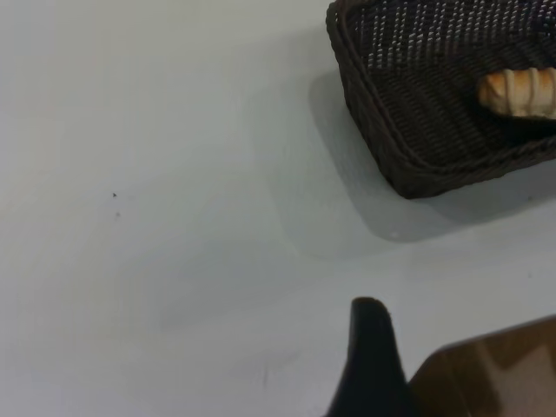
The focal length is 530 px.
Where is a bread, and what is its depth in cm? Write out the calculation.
Position in the image: (521, 91)
Endpoints: (516, 69), (516, 117)
Span in pixels = 117 - 69 = 48 px
True span ≈ 4.2 cm
Distance = focal length × true span / span in pixels = 530 × 4.2 / 48 = 46.4 cm
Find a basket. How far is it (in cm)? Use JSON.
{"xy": [408, 129], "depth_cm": 49.3}
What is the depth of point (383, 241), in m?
0.459
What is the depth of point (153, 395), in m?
0.404
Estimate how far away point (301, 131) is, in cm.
51.3
